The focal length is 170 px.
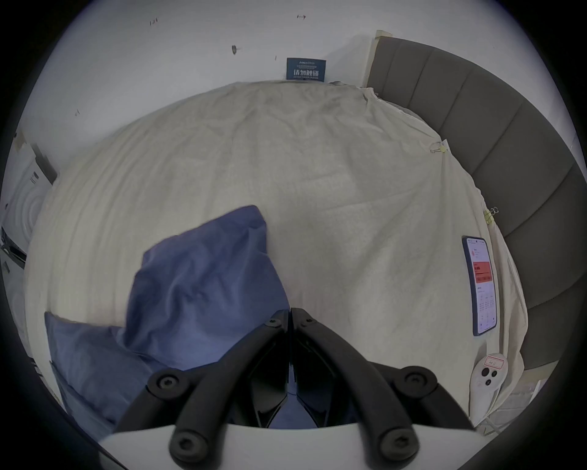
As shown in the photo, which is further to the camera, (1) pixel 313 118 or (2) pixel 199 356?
(1) pixel 313 118

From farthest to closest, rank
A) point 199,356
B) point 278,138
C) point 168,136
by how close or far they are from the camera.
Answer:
point 168,136, point 278,138, point 199,356

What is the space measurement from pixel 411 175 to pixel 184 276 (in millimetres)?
361

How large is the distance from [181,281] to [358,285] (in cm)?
18.2

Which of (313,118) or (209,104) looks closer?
(313,118)

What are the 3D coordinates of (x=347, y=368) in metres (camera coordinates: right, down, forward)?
(0.020, 0.048, 0.049)

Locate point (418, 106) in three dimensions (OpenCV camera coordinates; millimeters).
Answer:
(372, -383, 332)

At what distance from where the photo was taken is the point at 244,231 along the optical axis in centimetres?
18.2

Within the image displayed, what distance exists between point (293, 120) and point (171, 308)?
38.0 cm

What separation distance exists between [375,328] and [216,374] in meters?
0.158

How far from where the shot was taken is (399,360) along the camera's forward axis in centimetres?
13.2

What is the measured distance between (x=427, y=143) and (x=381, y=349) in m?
0.441

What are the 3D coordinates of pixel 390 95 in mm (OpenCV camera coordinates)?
(348, -501, 425)

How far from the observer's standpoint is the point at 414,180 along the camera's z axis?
23.9cm

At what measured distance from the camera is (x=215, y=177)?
0.764 ft

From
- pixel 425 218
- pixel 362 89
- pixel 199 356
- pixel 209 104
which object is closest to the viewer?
pixel 199 356

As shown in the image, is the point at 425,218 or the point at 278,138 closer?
the point at 425,218

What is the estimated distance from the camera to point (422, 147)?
293 millimetres

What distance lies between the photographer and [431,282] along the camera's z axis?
0.548 feet

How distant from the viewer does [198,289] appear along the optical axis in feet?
0.500

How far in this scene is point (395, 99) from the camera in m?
0.412

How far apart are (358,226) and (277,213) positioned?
98 millimetres

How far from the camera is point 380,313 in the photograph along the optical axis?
155mm
